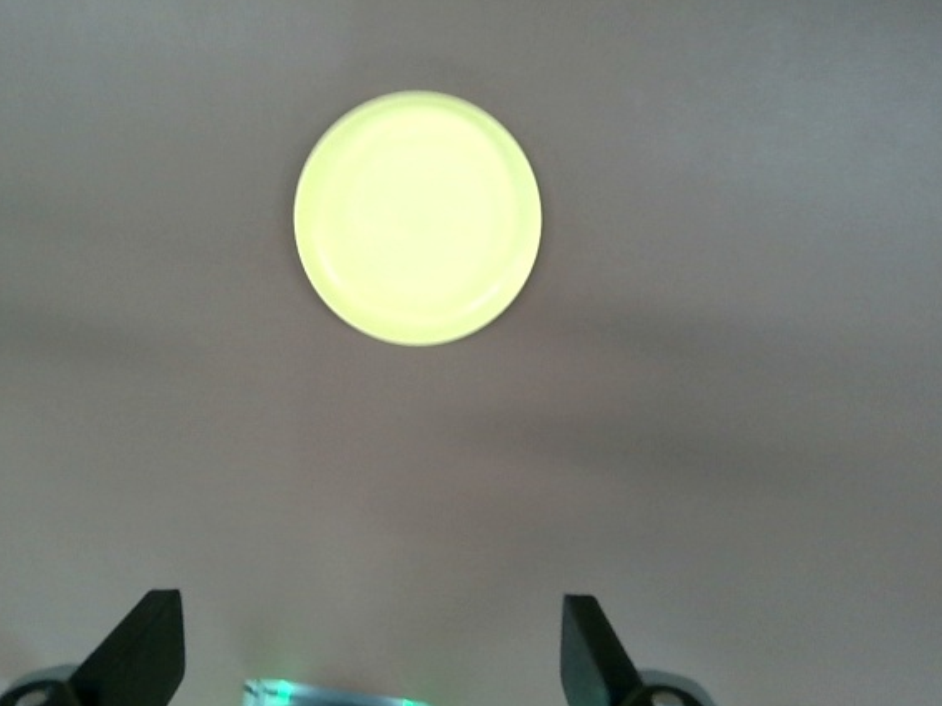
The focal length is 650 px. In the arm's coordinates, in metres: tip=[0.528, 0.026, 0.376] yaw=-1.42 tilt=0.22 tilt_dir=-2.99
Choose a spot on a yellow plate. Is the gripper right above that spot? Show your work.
Yellow plate: at (415, 193)
Spot straight below the gripper: (402, 299)
Offset right in the image ~ 0.011 m
Offset up in the image ~ 0.081 m
Image right, in the arm's axes = (cos(yaw), sin(yaw)) = (cos(-1.42), sin(-1.42)) = (0.150, -0.989)
Image up, in the arm's axes = (-sin(yaw), cos(yaw)) = (0.989, 0.150)
Move = offset right * image right + offset up * image up = 0.011 * (0.150, -0.989) + 0.081 * (0.989, 0.150) = (0.082, 0.001) m
New position = tip + move = (0.528, 0.026) + (0.082, 0.001) = (0.610, 0.027) m
Distance to move = sqrt(0.082**2 + 0.001**2) = 0.082 m
Lined up (within 0.02 m)? 0.082 >= 0.02, so no
